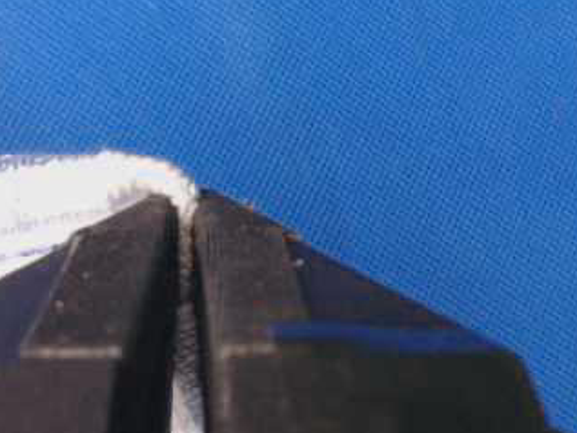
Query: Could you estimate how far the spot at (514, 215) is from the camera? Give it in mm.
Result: Its depth is about 260 millimeters.
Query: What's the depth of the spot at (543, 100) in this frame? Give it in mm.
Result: That's 268 millimeters.
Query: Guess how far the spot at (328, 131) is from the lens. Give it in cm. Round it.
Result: Roughly 25 centimeters from the viewpoint.
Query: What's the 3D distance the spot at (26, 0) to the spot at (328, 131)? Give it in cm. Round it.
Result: Close to 7 centimeters.
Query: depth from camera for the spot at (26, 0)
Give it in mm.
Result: Somewhere near 243 millimeters.
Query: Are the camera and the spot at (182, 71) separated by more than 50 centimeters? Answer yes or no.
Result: No.
